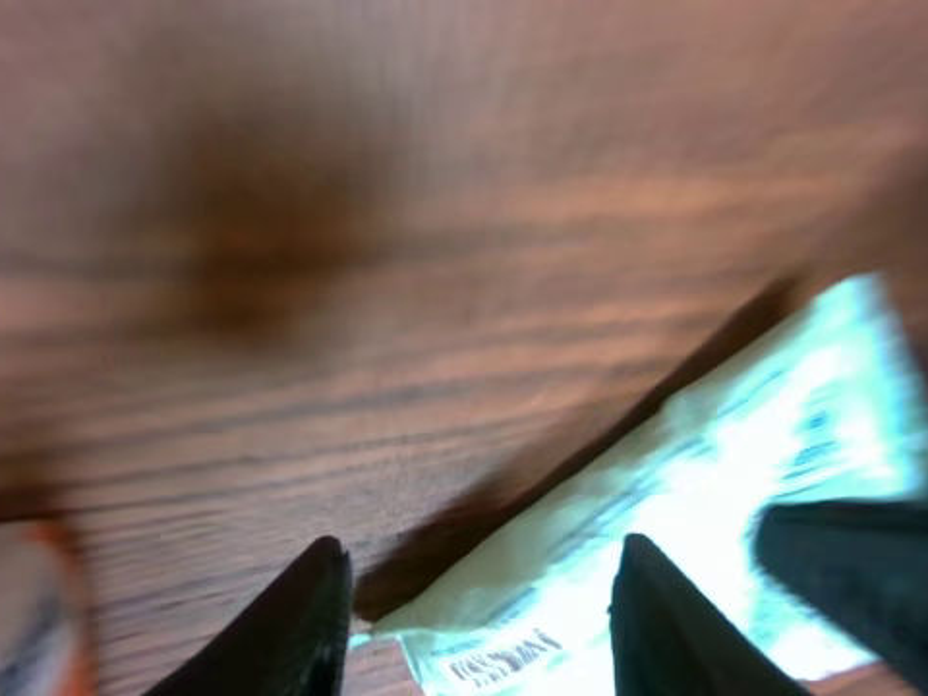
> Sideways adjustment for the green wipes pack at column 799, row 426?
right 71 millimetres
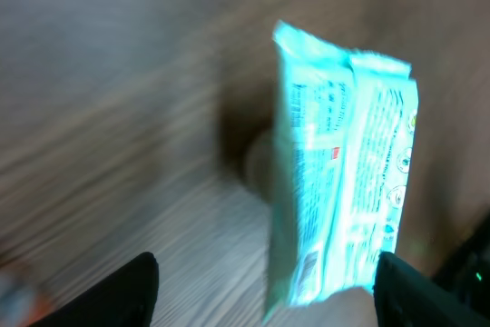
> Sideways adjustment for the teal pack at column 347, row 105?
right 36 millimetres
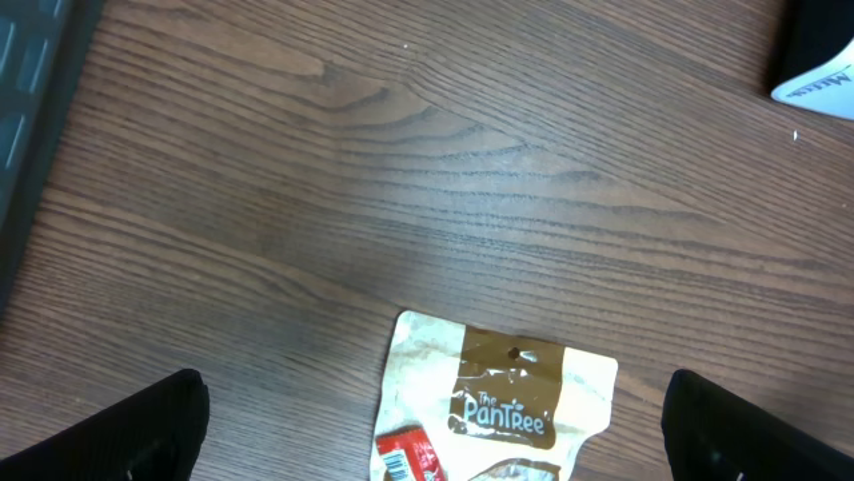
> Sideways adjustment for the barcode at column 395, row 458?
left 20 millimetres
